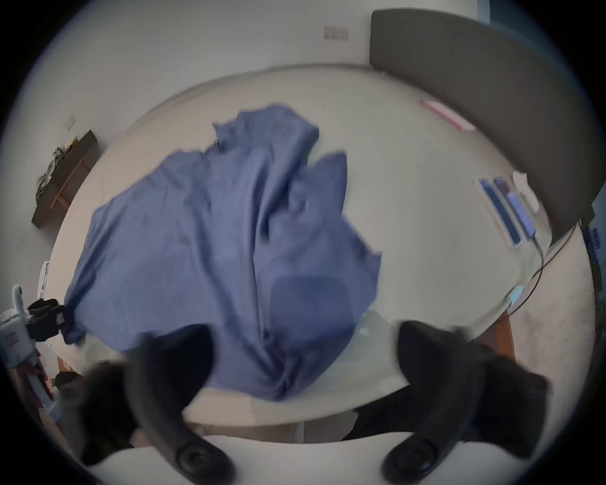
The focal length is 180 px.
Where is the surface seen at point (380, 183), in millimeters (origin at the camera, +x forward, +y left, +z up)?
(238, -113, 87)

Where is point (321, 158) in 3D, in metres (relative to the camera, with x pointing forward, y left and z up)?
(0.254, -0.028, 0.128)

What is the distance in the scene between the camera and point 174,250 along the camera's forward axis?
198 mm

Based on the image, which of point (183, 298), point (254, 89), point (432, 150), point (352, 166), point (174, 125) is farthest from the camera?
point (254, 89)

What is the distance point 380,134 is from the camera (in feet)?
0.994

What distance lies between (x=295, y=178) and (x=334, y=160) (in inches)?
2.55

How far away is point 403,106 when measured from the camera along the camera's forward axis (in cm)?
40.0

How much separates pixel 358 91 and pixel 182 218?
0.646 m

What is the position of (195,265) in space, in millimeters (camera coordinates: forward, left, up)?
(194, 131, -27)

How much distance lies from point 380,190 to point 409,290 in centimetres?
14.1

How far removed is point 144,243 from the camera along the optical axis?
204mm

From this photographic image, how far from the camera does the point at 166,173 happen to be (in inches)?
10.36

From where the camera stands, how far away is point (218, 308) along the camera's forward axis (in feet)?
0.571

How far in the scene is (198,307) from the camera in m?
0.181

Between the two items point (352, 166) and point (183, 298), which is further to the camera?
point (352, 166)

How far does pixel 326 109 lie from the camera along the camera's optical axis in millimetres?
362

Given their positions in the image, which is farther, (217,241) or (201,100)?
(201,100)

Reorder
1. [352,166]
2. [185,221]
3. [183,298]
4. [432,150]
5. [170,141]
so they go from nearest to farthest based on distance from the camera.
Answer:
1. [183,298]
2. [185,221]
3. [352,166]
4. [432,150]
5. [170,141]

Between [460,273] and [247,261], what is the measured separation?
0.264m

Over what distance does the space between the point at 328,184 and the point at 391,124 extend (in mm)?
278

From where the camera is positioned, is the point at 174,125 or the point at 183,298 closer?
the point at 183,298

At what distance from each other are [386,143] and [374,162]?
78 mm

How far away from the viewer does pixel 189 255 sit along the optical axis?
0.194m
